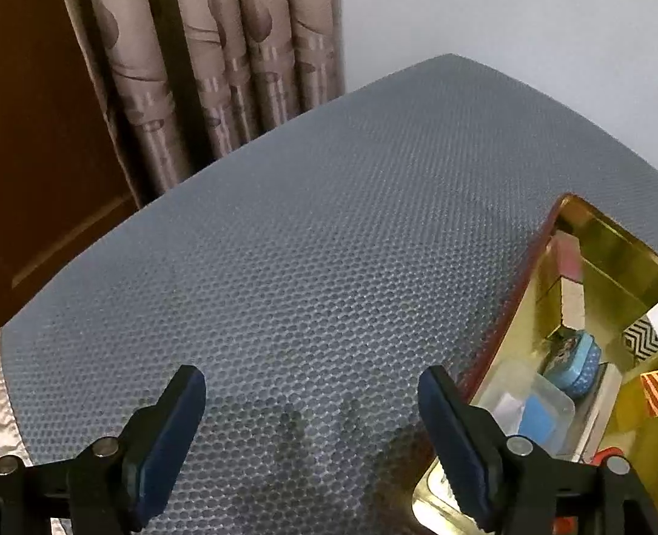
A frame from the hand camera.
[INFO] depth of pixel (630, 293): 226 mm
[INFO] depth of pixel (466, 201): 285 mm
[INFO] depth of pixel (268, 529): 155 mm
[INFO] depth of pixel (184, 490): 165 mm
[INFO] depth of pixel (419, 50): 517 mm
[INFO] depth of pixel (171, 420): 79 mm
